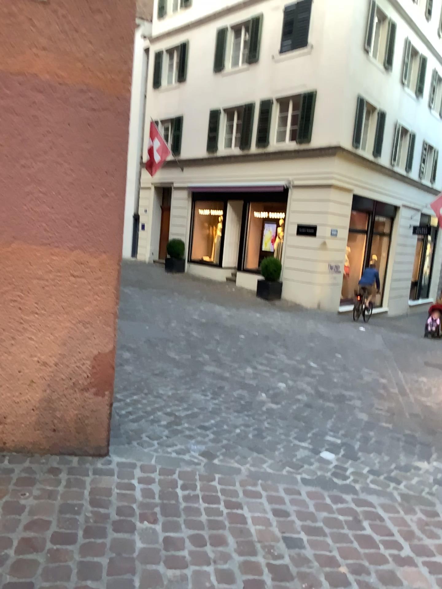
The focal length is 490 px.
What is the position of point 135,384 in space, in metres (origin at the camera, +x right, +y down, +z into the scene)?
(-0.69, 0.78, 4.00)

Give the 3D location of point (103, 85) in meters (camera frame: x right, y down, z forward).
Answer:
(-0.55, -0.97, 2.34)

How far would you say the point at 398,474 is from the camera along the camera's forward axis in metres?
2.81

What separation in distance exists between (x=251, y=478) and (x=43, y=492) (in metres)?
1.01

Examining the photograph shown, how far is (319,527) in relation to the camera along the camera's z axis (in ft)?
7.13

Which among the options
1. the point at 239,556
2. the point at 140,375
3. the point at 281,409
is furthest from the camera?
the point at 140,375

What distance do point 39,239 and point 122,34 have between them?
1044 mm

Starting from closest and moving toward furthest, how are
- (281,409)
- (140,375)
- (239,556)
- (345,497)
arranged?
(239,556) < (345,497) < (281,409) < (140,375)

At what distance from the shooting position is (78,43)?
2291mm

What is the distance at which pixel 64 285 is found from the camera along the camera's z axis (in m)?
2.41

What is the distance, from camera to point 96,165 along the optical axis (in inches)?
93.5

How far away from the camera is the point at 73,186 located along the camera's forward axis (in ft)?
7.77

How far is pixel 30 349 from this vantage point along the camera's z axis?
2414 mm

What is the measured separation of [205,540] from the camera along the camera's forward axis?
198 centimetres

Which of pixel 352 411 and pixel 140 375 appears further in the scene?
pixel 140 375

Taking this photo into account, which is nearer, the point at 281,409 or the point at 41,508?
the point at 41,508

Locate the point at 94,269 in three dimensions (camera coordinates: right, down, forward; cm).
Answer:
(-62, -9, 244)

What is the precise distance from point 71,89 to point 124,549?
2006mm

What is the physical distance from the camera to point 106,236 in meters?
2.43

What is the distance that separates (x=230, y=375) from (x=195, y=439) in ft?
5.99

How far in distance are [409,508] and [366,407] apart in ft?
5.93

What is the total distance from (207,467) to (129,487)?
473 millimetres
